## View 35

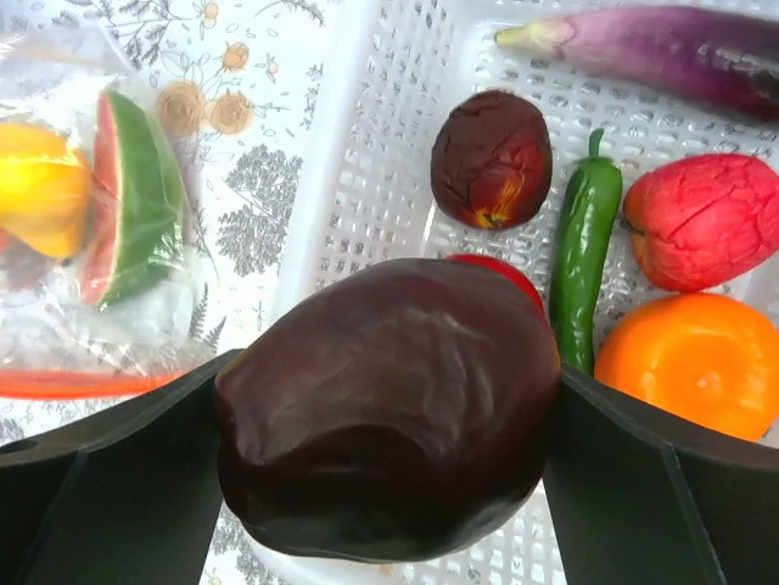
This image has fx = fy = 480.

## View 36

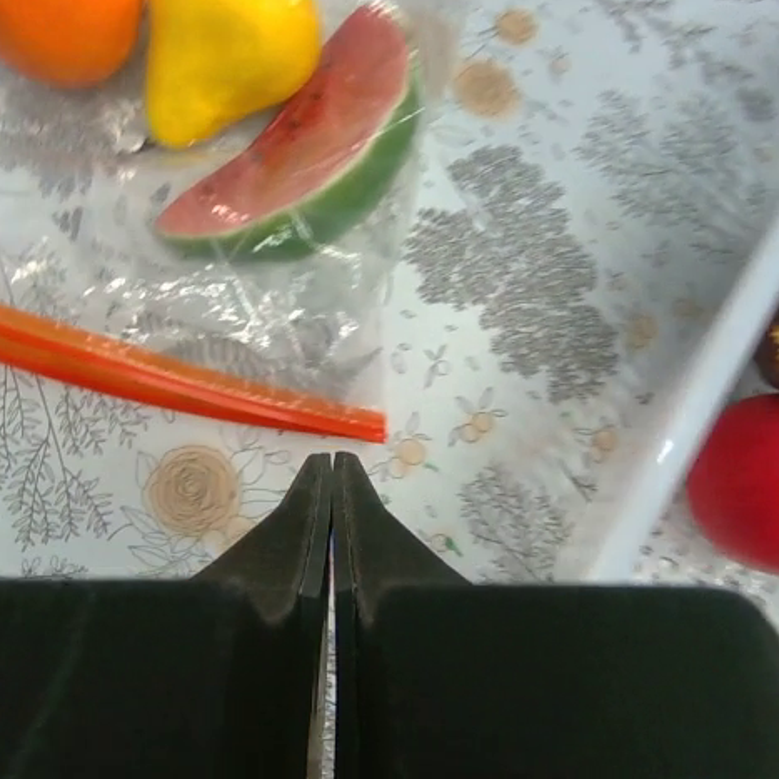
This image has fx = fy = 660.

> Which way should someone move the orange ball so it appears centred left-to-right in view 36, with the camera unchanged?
right
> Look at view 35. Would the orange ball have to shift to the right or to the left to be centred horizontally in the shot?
left
